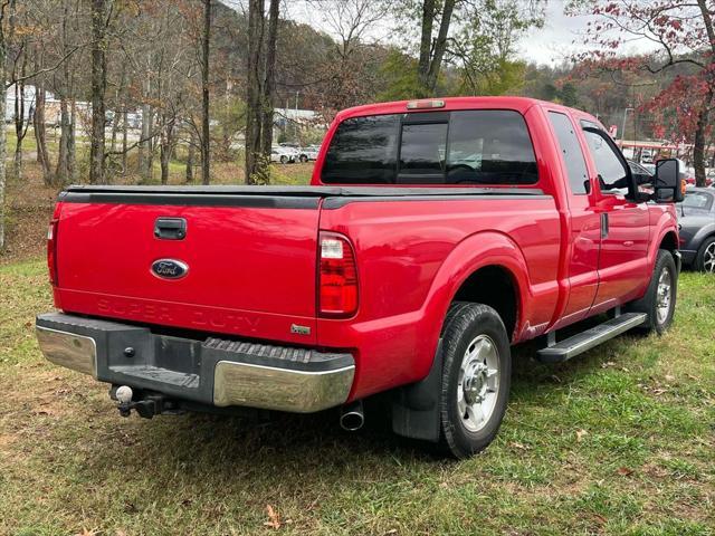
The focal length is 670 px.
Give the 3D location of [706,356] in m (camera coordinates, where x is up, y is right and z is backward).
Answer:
(-0.77, 3.02, -5.79)

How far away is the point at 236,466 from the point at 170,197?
153cm

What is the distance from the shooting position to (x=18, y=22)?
19.0m

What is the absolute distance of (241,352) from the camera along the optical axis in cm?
293

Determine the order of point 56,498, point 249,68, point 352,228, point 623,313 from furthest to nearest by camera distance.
point 249,68
point 623,313
point 56,498
point 352,228

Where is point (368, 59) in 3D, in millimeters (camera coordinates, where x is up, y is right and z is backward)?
(7806, 398, -25016)

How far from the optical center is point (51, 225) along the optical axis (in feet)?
11.9

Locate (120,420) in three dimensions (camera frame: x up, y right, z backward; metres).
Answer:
(-1.00, -1.56, -4.38)

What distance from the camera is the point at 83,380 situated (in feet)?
16.9

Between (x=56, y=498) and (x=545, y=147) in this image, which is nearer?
(x=56, y=498)

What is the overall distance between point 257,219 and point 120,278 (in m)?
0.90

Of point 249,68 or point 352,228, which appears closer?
point 352,228

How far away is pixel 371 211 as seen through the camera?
293cm

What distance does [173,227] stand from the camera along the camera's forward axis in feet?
10.3

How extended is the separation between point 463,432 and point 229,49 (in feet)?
75.1

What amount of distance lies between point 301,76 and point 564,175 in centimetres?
1914

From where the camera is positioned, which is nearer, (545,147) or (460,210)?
(460,210)

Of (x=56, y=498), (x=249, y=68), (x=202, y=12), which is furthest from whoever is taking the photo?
(x=202, y=12)

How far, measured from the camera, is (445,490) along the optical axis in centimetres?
334

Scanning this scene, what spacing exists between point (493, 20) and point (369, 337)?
64.5ft

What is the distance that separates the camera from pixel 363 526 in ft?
10.0

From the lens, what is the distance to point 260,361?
287cm

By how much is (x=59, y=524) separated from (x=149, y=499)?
1.35ft
